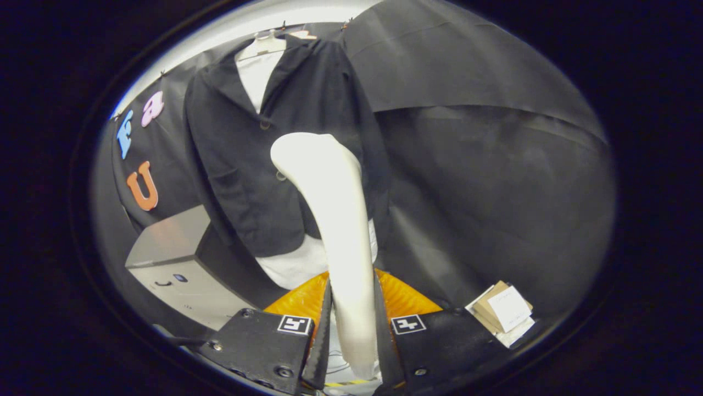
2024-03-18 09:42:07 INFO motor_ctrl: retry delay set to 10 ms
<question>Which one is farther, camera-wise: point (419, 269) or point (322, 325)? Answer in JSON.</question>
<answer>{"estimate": "point (419, 269)"}</answer>
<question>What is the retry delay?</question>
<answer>10 ms</answer>
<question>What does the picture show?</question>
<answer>A gripper holds a long white curved object in front of a dark jacket on a hanger, with colored letters on a black backdrop to the left.</answer>
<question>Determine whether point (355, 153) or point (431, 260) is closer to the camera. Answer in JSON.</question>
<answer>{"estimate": "point (355, 153)"}</answer>
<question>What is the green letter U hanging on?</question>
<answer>The U is orange, not green; it's on a black backdrop.</answer>
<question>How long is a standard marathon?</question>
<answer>About 42.2 kilometers</answer>
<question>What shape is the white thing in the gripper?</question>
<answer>Long and curved, with a rounded end.</answer>
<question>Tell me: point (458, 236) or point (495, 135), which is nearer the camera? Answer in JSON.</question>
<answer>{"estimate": "point (495, 135)"}</answer>
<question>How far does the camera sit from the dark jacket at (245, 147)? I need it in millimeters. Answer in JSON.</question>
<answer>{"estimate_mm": 275}</answer>
